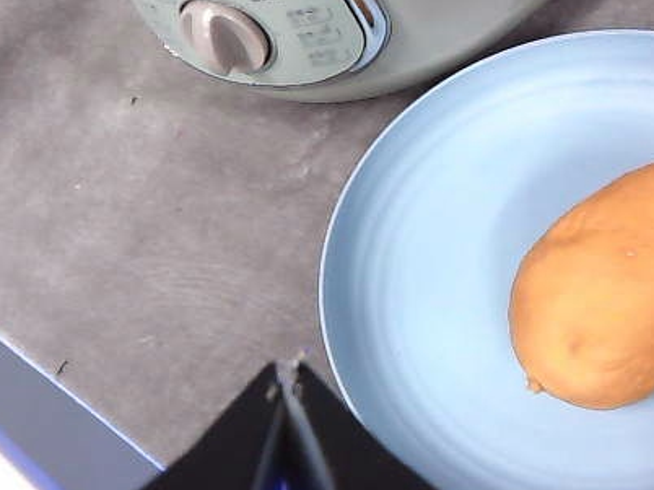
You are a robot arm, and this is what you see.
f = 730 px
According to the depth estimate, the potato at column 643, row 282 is 22.9cm from the camera.
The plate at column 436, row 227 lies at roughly 32.1cm from the camera.
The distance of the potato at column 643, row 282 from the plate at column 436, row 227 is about 10.5cm.
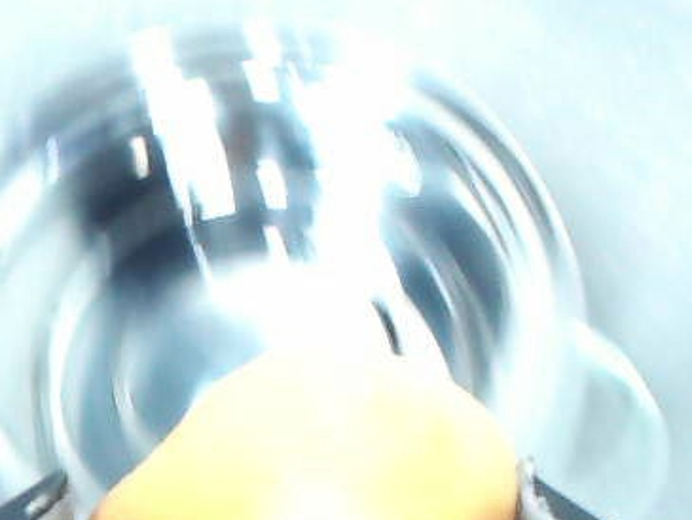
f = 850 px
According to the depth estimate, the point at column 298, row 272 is 40.7cm from the camera.
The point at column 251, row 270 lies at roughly 40.4cm from the camera.
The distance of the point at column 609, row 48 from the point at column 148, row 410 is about 34.1cm.
